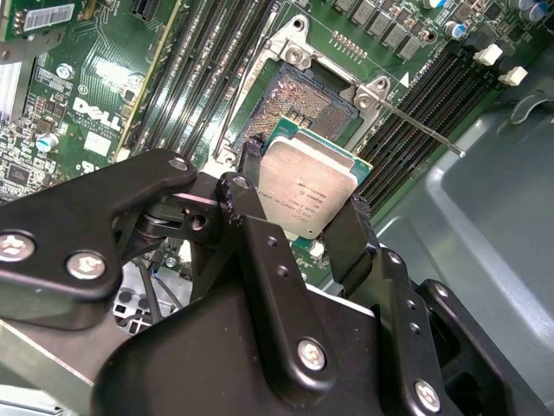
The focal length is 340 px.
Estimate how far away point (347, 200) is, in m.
0.151
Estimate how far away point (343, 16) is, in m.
0.169
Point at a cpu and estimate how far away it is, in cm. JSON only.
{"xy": [303, 198], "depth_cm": 14.8}
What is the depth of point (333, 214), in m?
0.153
